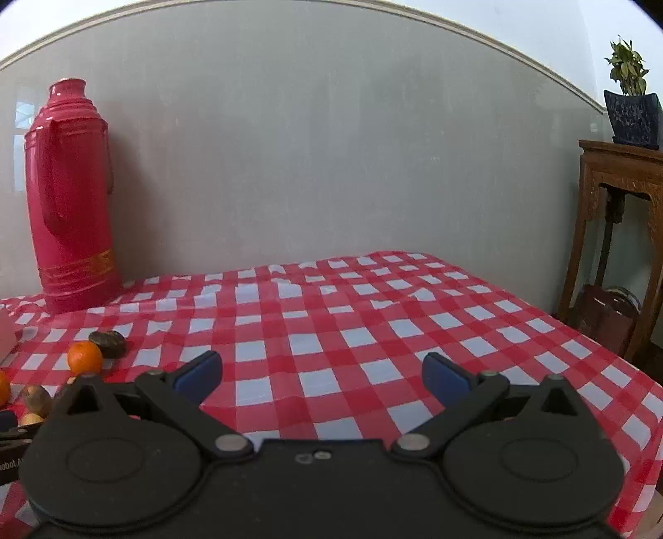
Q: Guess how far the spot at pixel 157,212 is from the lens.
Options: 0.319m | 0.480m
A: 0.480m
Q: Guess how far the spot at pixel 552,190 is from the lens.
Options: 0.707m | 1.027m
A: 0.707m
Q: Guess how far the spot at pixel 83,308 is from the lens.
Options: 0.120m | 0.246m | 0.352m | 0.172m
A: 0.352m
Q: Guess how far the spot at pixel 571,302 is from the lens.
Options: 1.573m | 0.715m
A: 0.715m
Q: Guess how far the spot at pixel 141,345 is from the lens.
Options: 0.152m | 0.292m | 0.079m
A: 0.292m
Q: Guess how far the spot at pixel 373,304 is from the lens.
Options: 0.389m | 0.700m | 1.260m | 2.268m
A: 0.389m
